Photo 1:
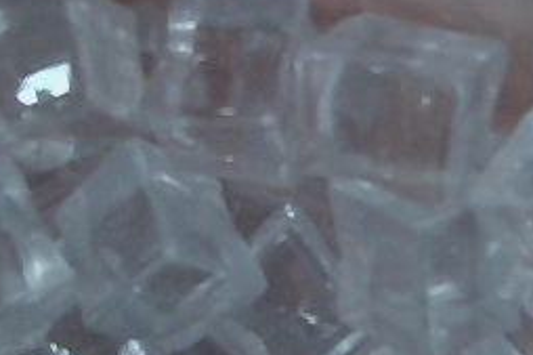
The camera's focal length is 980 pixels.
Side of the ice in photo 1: left.
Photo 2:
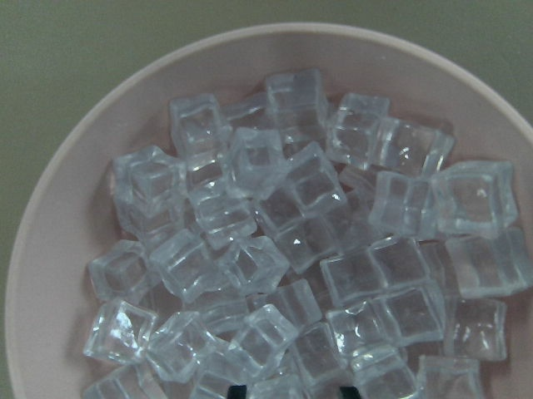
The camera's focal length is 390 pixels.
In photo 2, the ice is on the left.
